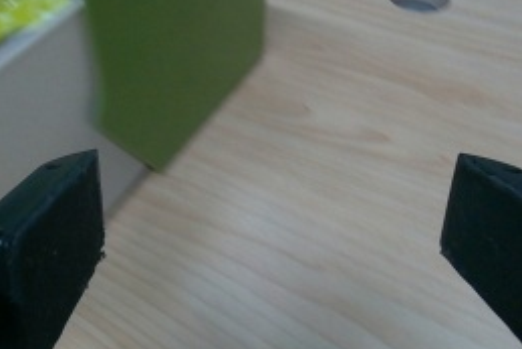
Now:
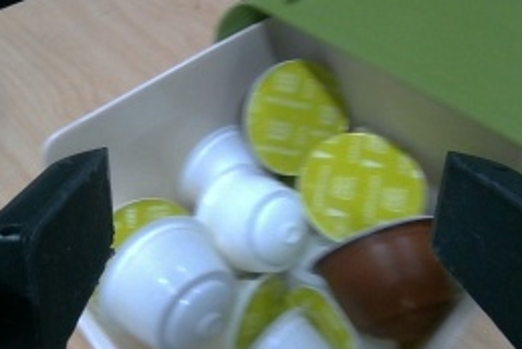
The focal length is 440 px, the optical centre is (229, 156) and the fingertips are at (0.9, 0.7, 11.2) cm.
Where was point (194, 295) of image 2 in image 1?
out of view
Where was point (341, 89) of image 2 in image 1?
out of view
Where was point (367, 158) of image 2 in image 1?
[45, 11]
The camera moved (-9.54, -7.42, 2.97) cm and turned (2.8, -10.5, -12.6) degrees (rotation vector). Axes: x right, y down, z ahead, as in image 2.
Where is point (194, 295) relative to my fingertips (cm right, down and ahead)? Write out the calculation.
Match in image 1: out of view, so can't triangulate
Estimated depth ≈ 15.3 cm
Right of the camera = (x − centre x) × depth ÷ focal length = (194 − 229) × 15.3 ÷ 440 = -1.2 cm
Down from the camera = (y − centre y) × depth ÷ focal length = (295 − 156) × 15.3 ÷ 440 = 4.8 cm
From the fingertips = (right, down, depth) − fingertips = (-1.2, 4.8, 15.3) − (0.9, 0.7, 11.2) = (-2.1, 4.1, 4.1) cm
Between the fingers? no
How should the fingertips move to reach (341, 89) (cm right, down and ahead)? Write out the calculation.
Match in image 1: out of view, so can't triangulate
Estimated depth ≈ 20.9 cm
Right of the camera = (x − centre x) × depth ÷ focal length = (341 − 229) × 20.9 ÷ 440 = 5.3 cm
Down from the camera = (y − centre y) × depth ÷ focal length = (89 − 156) × 20.9 ÷ 440 = -3.2 cm
From the fingertips = (right, down, depth) − fingertips = (5.3, -3.2, 20.9) − (0.9, 0.7, 11.2) = (4.4, -3.9, 9.7) cm
Between the fingers? no
